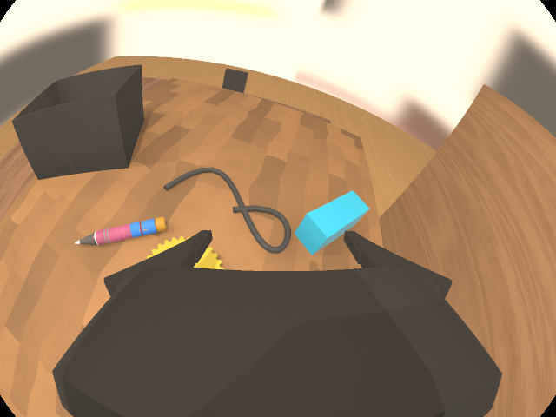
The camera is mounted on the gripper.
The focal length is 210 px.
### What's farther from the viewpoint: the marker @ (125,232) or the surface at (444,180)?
surface at (444,180)

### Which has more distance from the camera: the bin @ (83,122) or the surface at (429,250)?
surface at (429,250)

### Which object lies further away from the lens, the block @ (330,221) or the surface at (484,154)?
surface at (484,154)

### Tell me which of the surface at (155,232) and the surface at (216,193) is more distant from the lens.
surface at (216,193)

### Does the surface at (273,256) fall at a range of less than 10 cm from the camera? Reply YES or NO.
NO.

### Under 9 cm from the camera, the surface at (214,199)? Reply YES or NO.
NO.

